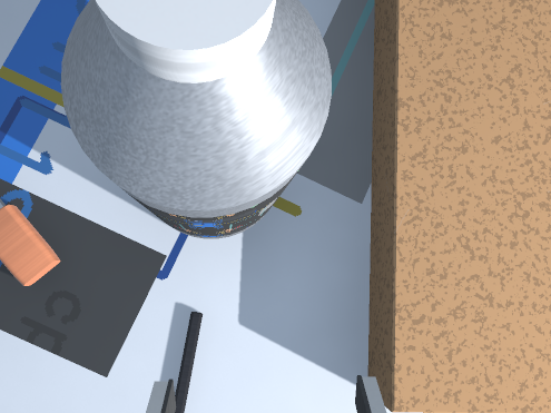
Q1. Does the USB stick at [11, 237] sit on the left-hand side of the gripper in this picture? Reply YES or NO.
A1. YES

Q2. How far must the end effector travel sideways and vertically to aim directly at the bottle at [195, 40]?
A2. 1.0 cm left, 8.8 cm up

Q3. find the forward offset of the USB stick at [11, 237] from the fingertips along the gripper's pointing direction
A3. 8.9 cm

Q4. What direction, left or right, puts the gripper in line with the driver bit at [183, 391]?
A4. left

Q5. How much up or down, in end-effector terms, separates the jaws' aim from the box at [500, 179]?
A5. 2.5 cm up

